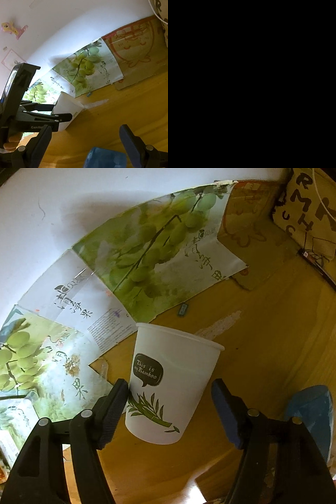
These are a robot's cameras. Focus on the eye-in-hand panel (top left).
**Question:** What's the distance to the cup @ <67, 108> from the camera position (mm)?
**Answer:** 237 mm

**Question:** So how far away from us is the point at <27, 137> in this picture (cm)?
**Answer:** 36.3 cm

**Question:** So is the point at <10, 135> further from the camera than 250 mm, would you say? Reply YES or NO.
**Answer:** NO

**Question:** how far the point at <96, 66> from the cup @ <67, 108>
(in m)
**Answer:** 0.141 m

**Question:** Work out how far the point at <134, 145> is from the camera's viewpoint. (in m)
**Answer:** 0.070 m

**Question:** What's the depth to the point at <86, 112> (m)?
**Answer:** 0.264 m

